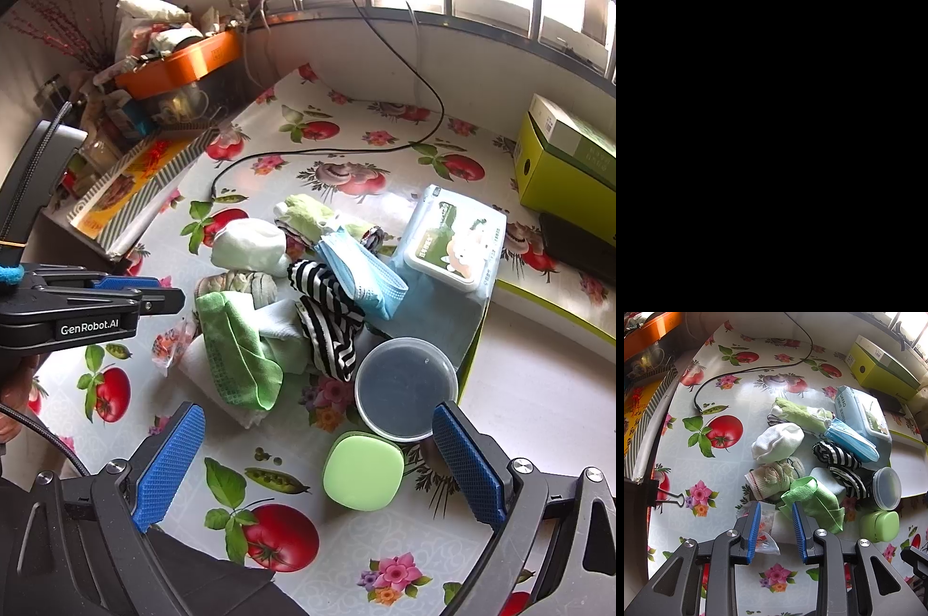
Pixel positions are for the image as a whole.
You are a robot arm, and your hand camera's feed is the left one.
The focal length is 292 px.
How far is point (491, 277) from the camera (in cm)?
20.6
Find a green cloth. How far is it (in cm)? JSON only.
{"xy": [240, 350], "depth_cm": 21.4}
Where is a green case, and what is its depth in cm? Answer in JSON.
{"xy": [362, 471], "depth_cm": 16.3}
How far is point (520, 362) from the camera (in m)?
0.226
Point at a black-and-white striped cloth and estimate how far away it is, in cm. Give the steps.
Pixel: (330, 312)
Opposite edges: (315, 260), (351, 379)
Apparent size = sqrt((351 - 315)**2 + (379 - 260)**2) = 124 px
Physical size ~ 9.8 cm
Distance = focal length * physical size / apparent size = 292 * 9.8 / 124 = 23.1 cm
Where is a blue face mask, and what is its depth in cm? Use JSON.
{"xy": [358, 270], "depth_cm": 19.4}
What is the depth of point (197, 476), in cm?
23.0
